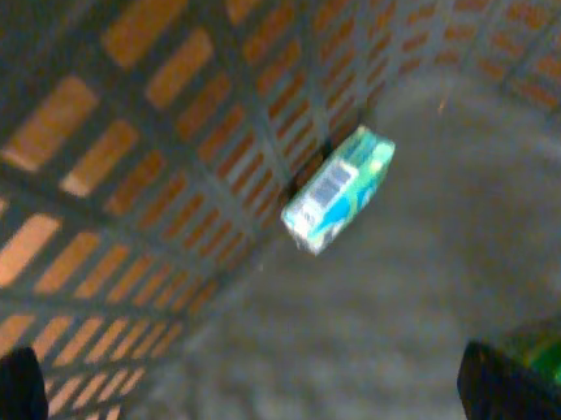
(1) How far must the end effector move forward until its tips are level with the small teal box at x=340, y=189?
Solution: 6.1 inches.
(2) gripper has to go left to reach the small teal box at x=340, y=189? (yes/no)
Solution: No.
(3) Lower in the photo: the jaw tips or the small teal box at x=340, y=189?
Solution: The jaw tips.
